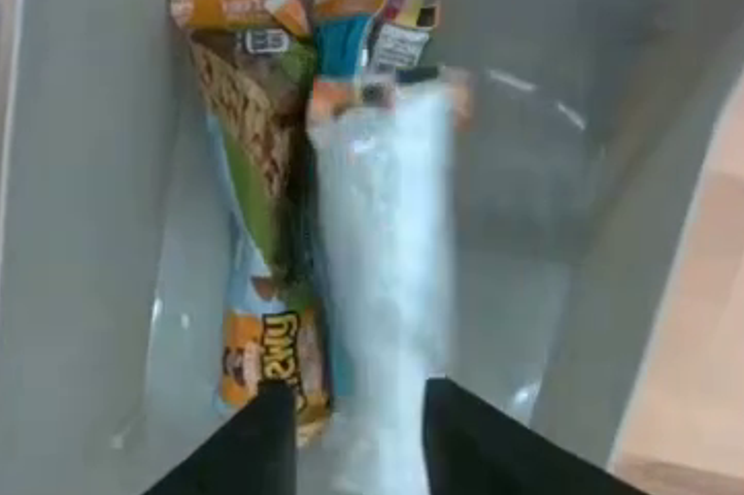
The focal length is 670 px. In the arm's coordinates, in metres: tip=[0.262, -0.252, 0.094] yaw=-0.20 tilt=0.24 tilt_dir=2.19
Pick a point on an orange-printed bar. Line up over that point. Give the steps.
Orange-printed bar: pixel (254, 182)
Spot straight below the gripper: (397, 319)
Error right in the image ≈ -0.039 m
Error up in the image ≈ 0.035 m
Image right, in the arm's axes = (cos(yaw), sin(yaw)) = (cos(-0.20), sin(-0.20)) = (0.980, -0.199)
Image up, in the arm's axes = (-sin(yaw), cos(yaw)) = (0.199, 0.980)
Move = error right · image right + error up · image up = -0.039 · (0.980, -0.199) + 0.035 · (0.199, 0.980) = (-0.031, 0.042) m
New position = tip + move = (0.262, -0.252) + (-0.031, 0.042) = (0.231, -0.210) m
Length of the move = √((-0.031)² + 0.042²) = 0.052 m
Lined up already (within 0.02 m)? 0.052 ≥ 0.02, so no
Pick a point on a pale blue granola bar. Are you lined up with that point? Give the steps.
Pale blue granola bar: pixel (380, 225)
Spot straight below the gripper: (397, 319)
Error right in the image ≈ -0.004 m
Error up in the image ≈ 0.025 m
Image right, in the arm's axes = (cos(yaw), sin(yaw)) = (cos(-0.20), sin(-0.20)) = (0.980, -0.199)
Image up, in the arm's axes = (-sin(yaw), cos(yaw)) = (0.199, 0.980)
Move = error right · image right + error up · image up = -0.004 · (0.980, -0.199) + 0.025 · (0.199, 0.980) = (0.001, 0.025) m
New position = tip + move = (0.262, -0.252) + (0.001, 0.025) = (0.263, -0.227) m
Length of the move = √(0.001² + 0.025²) = 0.025 m
Lined up (within 0.02 m)? 0.025 ≥ 0.02, so no
